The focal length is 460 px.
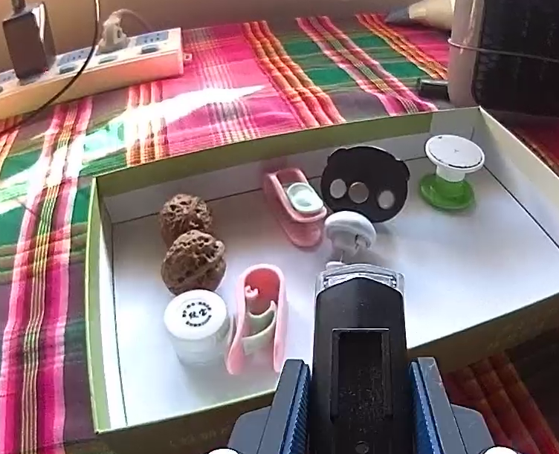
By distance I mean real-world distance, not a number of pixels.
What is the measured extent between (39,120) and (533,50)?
409 mm

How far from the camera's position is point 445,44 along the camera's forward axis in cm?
46.0

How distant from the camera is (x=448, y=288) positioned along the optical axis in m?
0.208

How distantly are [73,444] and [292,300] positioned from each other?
0.118 m

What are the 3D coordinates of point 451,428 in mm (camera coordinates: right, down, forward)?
(34, 41, 81)

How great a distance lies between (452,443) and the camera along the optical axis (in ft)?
0.251

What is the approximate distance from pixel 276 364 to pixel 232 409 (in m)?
0.037

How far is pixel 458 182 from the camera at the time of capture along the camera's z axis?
244 mm

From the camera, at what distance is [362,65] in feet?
1.339

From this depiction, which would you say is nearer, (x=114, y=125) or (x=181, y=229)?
(x=181, y=229)

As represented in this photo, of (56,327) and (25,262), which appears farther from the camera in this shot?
(25,262)

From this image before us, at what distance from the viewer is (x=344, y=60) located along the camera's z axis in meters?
0.417

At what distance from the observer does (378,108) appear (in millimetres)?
335

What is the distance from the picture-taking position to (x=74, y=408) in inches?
6.83

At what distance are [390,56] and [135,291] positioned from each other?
1.124 feet

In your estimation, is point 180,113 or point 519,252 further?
point 180,113

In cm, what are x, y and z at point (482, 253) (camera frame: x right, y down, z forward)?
(10.6, 1.3, 22.3)
